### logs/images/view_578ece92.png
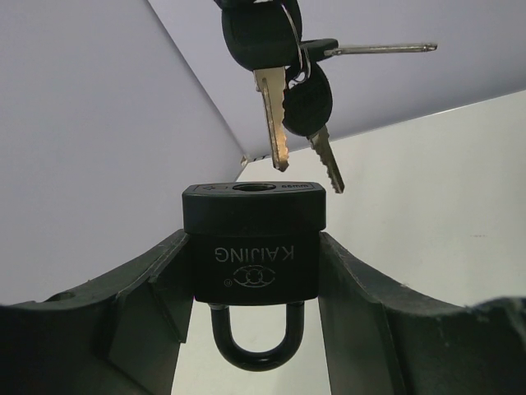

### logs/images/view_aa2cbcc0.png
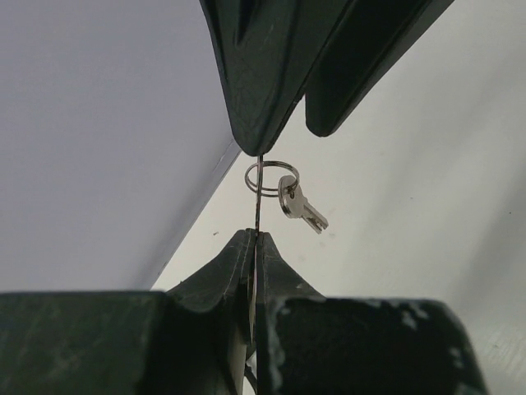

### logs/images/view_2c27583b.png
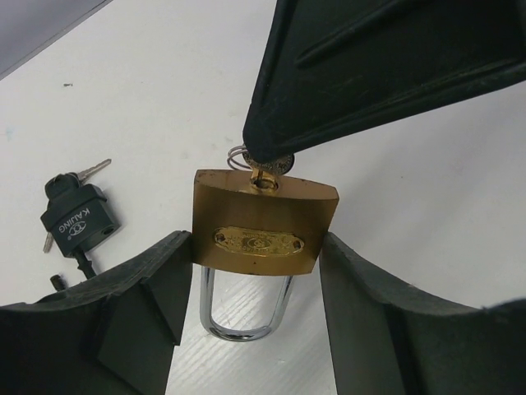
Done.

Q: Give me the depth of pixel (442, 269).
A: 0.262 m
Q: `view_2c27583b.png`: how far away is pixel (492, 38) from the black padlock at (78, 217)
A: 0.318 m
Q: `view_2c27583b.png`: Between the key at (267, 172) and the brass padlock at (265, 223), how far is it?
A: 0.020 m
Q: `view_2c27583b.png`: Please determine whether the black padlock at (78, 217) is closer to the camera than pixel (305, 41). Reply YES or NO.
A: NO
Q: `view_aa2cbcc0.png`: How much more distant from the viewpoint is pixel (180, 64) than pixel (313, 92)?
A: 0.368 m
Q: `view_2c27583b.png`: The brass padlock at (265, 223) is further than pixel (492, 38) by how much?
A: 0.059 m
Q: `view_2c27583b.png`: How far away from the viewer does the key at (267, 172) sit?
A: 0.124 m
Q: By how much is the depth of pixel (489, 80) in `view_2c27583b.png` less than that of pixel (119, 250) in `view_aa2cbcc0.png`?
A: 0.490 m
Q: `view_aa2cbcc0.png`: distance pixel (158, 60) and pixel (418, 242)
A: 0.434 m
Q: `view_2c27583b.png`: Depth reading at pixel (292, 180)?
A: 0.132 m
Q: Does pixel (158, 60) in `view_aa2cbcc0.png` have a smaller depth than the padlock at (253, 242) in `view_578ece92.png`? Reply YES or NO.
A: NO
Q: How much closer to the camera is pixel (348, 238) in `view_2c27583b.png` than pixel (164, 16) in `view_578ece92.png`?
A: 0.427 m
